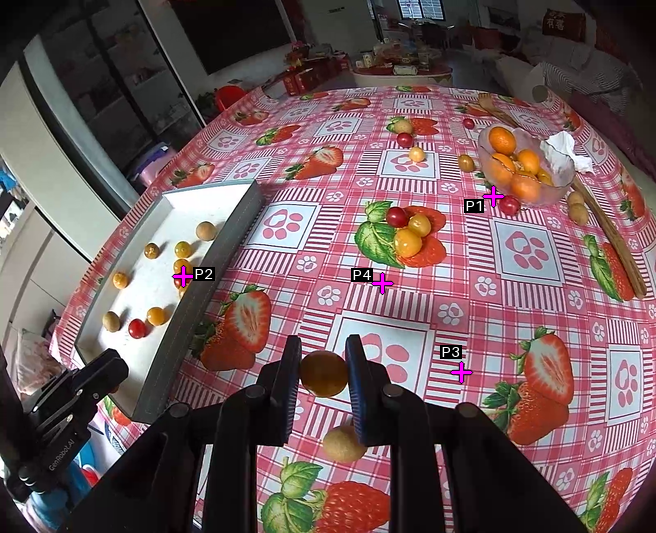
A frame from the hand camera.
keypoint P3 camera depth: 14.4 cm
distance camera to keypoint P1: 21.6 cm
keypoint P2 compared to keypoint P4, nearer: keypoint P4
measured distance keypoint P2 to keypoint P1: 34.6 cm
